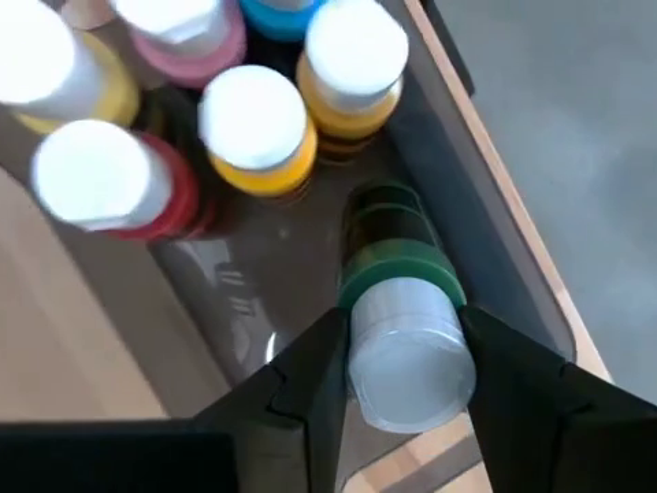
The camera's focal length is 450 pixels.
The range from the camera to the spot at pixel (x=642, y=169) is 111.7 centimeters.
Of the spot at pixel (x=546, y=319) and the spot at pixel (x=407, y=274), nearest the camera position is the spot at pixel (x=407, y=274).
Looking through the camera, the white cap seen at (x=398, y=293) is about 9.4 centimeters away.
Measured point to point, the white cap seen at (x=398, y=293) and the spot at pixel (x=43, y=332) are 19.3 centimeters apart.
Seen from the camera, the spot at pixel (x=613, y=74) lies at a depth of 110.7 centimeters.
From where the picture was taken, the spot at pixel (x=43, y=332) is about 21.6 centimeters away.
